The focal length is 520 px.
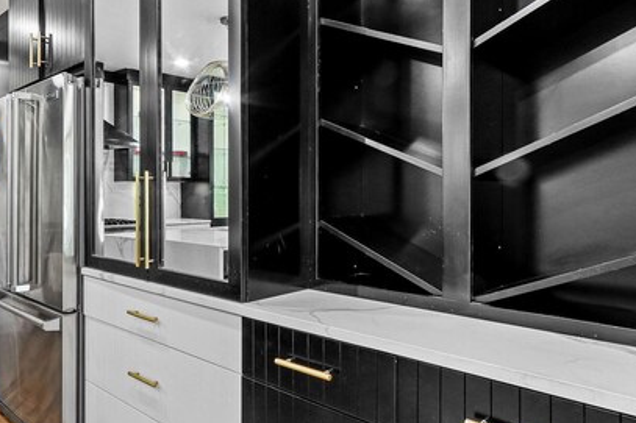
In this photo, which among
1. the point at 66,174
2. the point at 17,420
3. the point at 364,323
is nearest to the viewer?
the point at 364,323

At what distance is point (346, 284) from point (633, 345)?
2.48 feet

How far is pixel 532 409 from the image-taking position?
982 millimetres

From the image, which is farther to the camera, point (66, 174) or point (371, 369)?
point (66, 174)

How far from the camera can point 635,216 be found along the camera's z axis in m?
1.30

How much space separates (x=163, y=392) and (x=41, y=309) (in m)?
0.88

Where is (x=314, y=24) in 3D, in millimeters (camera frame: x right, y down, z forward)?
(-15, -596, 1661)

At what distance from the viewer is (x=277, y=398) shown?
1.38 meters

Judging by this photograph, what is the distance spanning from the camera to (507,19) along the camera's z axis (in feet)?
4.46

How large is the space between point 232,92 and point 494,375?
3.27 ft

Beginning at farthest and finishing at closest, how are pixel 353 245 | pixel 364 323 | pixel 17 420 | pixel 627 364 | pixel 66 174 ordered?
1. pixel 17 420
2. pixel 66 174
3. pixel 353 245
4. pixel 364 323
5. pixel 627 364

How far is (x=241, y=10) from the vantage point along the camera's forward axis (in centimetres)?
148

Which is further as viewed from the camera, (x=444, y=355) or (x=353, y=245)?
(x=353, y=245)

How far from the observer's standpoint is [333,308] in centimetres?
146

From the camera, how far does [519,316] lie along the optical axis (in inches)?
52.3

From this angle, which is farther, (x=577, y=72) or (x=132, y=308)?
(x=132, y=308)

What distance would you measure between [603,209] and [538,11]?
500 mm

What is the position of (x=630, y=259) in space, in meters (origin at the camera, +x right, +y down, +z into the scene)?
(0.65, 0.10, 1.20)

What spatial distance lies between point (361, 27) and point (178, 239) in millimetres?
910

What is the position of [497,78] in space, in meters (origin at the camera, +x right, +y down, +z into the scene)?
(0.47, -0.35, 1.44)

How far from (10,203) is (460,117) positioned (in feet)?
6.90

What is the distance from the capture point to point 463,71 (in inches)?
53.9

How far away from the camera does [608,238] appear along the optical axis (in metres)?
1.33
